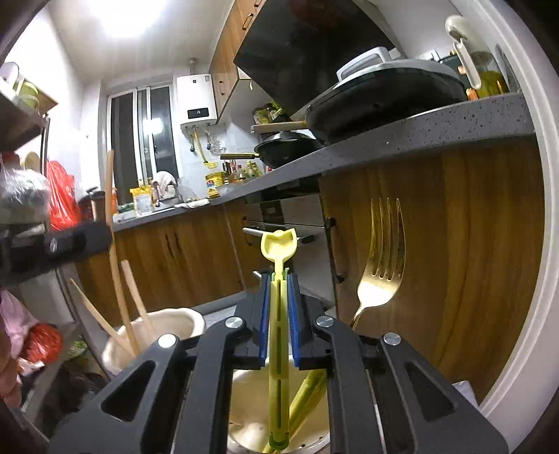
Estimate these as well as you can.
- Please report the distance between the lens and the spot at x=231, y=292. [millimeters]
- 1497 mm
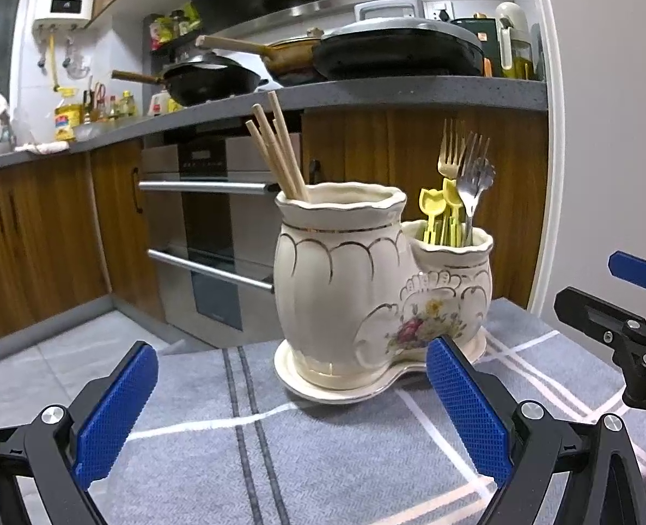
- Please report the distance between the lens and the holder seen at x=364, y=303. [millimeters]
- 196 mm
